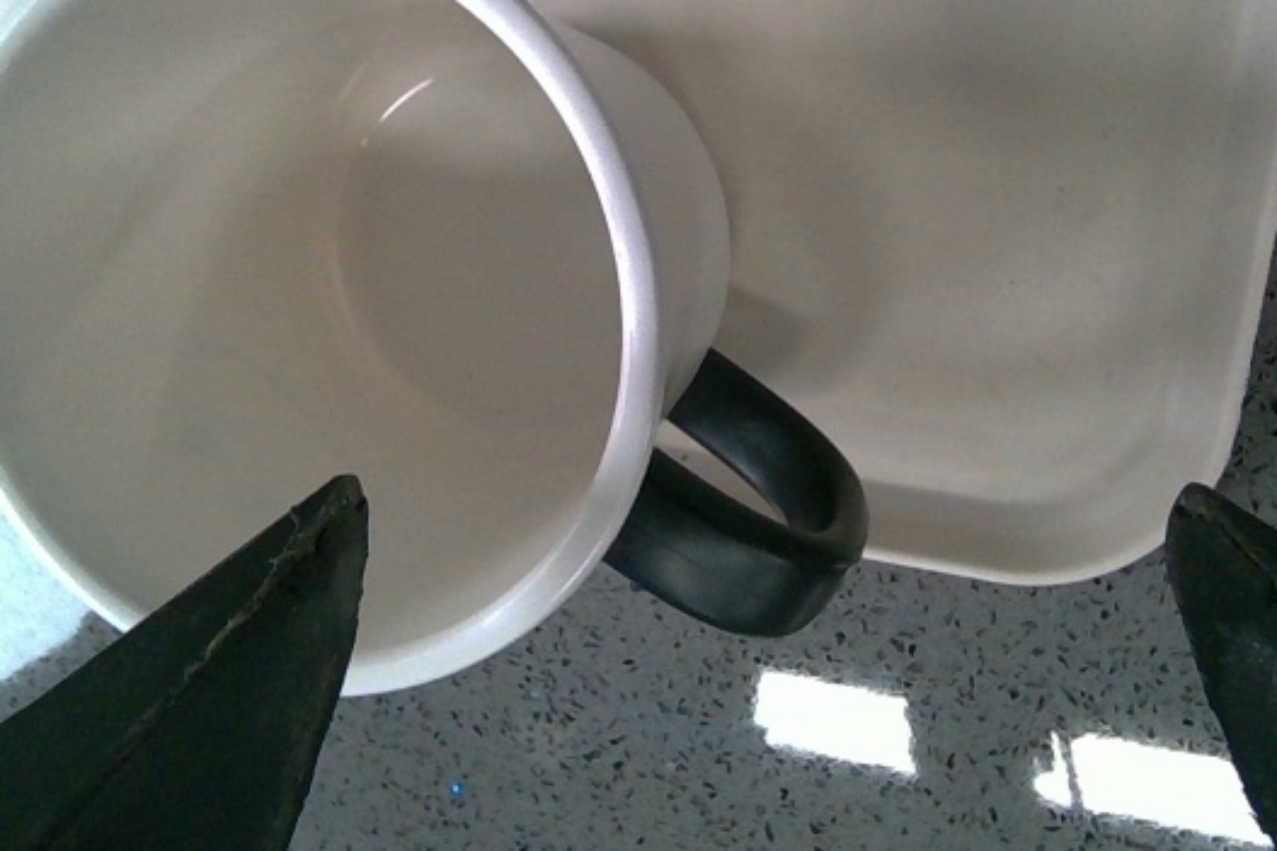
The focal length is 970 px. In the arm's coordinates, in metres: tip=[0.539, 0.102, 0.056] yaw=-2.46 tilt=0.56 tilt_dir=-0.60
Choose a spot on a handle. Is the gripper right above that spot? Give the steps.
Handle: pixel (740, 570)
Spot straight below the gripper: (798, 433)
Error right in the image ≈ -0.004 m
Error up in the image ≈ -0.012 m
Image right, in the arm's axes = (cos(yaw), sin(yaw)) = (cos(-2.46), sin(-2.46)) = (-0.777, -0.630)
Image up, in the arm's axes = (-sin(yaw), cos(yaw)) = (0.630, -0.777)
Move = error right × image right + error up × image up = -0.004 × (-0.777, -0.630) + (-0.012) × (0.630, -0.777) = (-0.004, 0.012) m
Target = tip + move = (0.539, 0.102) + (-0.004, 0.012) = (0.535, 0.114) m
Distance to move = √((-0.004)² + 0.012²) = 0.013 m
Lined up (within 0.02 m)? 0.013 < 0.02, so yes
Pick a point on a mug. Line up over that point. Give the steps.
Mug: pixel (507, 292)
Spot straight below the gripper: (798, 433)
Error right in the image ≈ -0.060 m
Error up in the image ≈ 0.023 m
Image right, in the arm's axes = (cos(yaw), sin(yaw)) = (cos(-2.46), sin(-2.46)) = (-0.777, -0.630)
Image up, in the arm's axes = (-sin(yaw), cos(yaw)) = (0.630, -0.777)
Move = error right × image right + error up × image up = -0.060 × (-0.777, -0.630) + 0.023 × (0.630, -0.777) = (0.061, 0.020) m
Target = tip + move = (0.539, 0.102) + (0.061, 0.020) = (0.600, 0.122) m
Distance to move = √(0.061² + 0.020²) = 0.064 m
Lined up before the move (within 0.02 m)? 0.064 ≥ 0.02, so no
